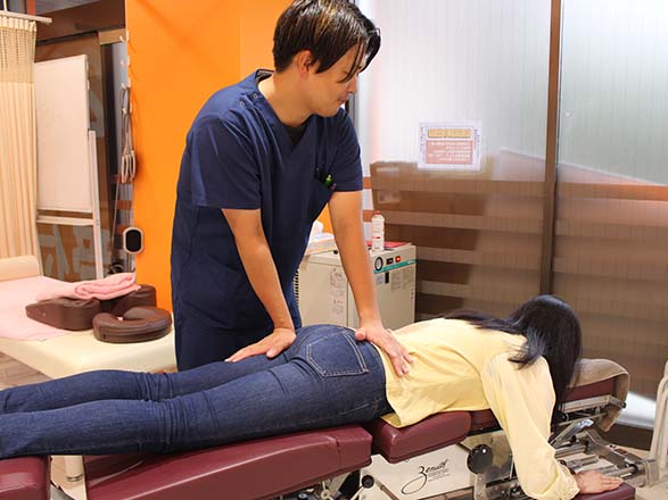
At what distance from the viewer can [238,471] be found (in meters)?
1.15

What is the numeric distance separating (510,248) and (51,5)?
130 inches

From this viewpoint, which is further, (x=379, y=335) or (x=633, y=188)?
(x=633, y=188)

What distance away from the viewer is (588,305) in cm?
262

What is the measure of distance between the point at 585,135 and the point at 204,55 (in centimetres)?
165

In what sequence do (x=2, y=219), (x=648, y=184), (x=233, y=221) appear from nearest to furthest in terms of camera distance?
(x=233, y=221), (x=648, y=184), (x=2, y=219)

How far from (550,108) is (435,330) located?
58.0 inches

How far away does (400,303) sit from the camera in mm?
2896

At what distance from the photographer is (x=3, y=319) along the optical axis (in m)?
2.66

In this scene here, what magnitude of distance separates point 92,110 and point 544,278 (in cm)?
299

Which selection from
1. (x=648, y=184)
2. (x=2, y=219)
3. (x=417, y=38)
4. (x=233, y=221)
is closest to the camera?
(x=233, y=221)

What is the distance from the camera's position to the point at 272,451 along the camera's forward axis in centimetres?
120

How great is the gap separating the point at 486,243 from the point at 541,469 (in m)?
1.63

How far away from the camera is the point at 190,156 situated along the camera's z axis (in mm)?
1399

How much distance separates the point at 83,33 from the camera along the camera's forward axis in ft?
12.8

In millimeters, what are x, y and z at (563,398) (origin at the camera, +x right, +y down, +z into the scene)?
(556, 359, 1500)

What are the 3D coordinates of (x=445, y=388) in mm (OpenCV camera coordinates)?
(254, 314, 1416)

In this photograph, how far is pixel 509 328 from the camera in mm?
1533

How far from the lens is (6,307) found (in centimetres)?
291

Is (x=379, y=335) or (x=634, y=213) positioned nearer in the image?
(x=379, y=335)

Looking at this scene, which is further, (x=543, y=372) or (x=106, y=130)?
(x=106, y=130)

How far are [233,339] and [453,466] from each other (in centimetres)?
114

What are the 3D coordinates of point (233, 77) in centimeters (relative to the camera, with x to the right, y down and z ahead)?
(-42, -73, 264)
